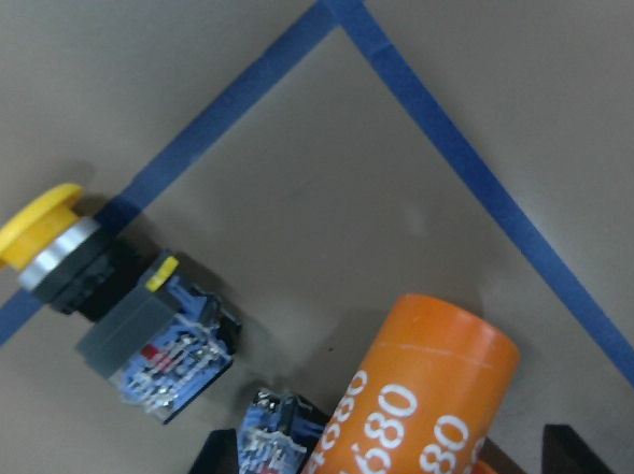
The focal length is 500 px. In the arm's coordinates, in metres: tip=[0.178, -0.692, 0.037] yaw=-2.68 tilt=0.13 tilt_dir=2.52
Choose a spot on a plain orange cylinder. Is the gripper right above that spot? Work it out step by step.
Plain orange cylinder: pixel (398, 448)
Spot straight below the gripper: (386, 438)
Gap right in the image ≈ 0.002 m
Gap up in the image ≈ 0.008 m (as if seen from straight overhead; perspective puts the point's pixel below the landing spot)
Image right, in the arm's axes = (cos(yaw), sin(yaw)) = (cos(-2.68), sin(-2.68)) = (-0.895, -0.445)
Image up, in the arm's axes = (-sin(yaw), cos(yaw)) = (0.445, -0.895)
Move = gap right × image right + gap up × image up = 0.002 × (-0.895, -0.445) + 0.008 × (0.445, -0.895) = (0.002, -0.008) m
New position = tip + move = (0.178, -0.692) + (0.002, -0.008) = (0.180, -0.700) m
Distance to move = √(0.002² + (-0.008)²) = 0.008 m
Lined up (within 0.02 m)? 0.008 < 0.02, so yes
